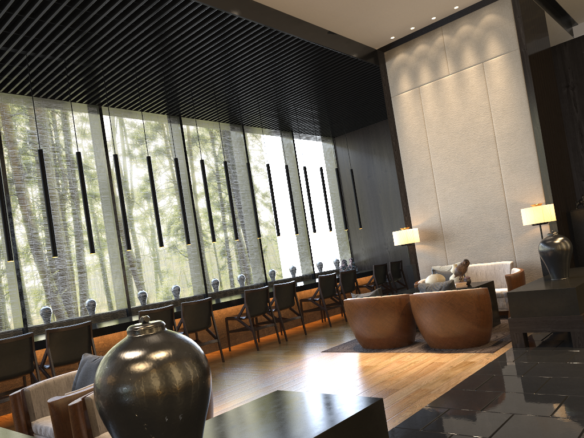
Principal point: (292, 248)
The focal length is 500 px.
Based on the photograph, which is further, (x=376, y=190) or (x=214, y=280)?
(x=376, y=190)

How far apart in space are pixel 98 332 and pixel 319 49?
469 cm

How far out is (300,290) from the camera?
8.32 m

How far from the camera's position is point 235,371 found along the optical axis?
5604mm

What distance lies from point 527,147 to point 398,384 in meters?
4.13

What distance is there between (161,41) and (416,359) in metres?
4.62

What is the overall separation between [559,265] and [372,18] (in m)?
4.05

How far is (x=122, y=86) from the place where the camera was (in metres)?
7.17

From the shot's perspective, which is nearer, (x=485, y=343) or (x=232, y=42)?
(x=485, y=343)

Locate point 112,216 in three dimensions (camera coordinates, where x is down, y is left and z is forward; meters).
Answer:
(-0.50, 2.77, 7.76)

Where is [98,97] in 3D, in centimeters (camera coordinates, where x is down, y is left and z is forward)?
(-223, 284, 742)

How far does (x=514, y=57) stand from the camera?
21.6ft

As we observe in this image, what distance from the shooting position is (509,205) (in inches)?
267

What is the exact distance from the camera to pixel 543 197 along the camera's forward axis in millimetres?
6488

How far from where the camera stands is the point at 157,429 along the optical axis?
1252 mm

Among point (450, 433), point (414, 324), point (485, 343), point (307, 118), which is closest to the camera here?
point (450, 433)

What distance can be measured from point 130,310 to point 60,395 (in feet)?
14.4

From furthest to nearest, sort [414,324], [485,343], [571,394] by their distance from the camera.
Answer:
1. [414,324]
2. [485,343]
3. [571,394]

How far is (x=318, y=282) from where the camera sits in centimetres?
805

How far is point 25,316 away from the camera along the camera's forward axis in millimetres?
6593

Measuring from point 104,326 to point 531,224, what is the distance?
210 inches

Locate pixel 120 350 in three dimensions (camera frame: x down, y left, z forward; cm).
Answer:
(26, 44, 130)

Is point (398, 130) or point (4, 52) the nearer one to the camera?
point (4, 52)
